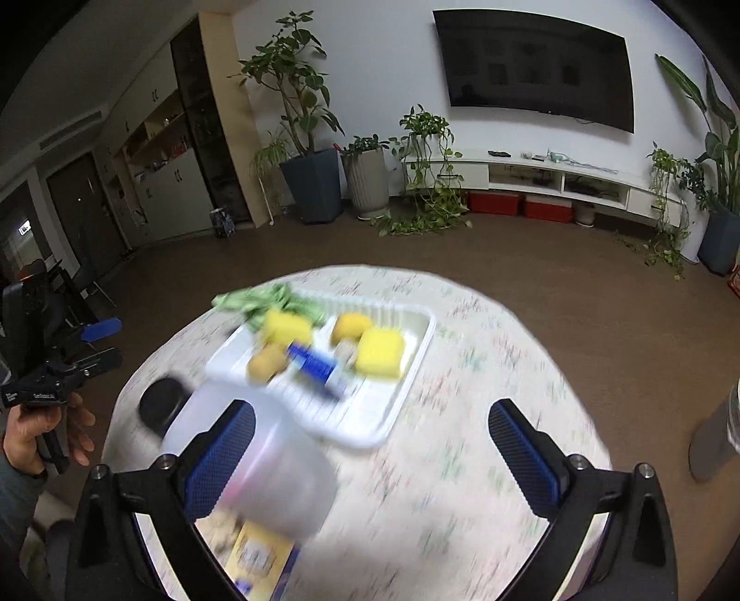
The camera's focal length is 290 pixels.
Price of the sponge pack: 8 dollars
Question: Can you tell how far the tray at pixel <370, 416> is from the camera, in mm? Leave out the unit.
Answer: 293

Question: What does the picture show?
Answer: It shows a gripper's view of a round table with a white tray of small items and a translucent container, in a living room with plants and a TV.

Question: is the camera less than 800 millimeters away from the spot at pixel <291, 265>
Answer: no

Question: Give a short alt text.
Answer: Gripper over a round table with a white tray in a living room.

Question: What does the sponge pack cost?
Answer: 8 dollars

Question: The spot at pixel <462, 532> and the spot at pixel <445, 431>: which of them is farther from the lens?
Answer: spot at pixel <445, 431>

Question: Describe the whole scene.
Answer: A round table with a patterned cover stands in a living room, holding a white tray of yellow sponges and other small items beside a translucent container. Black gripper jaws with blue pads reach in from the bottom, and a hand holds another black device at the left. Behind the table are potted plants, a low white cabinet and a wall-mounted TV.

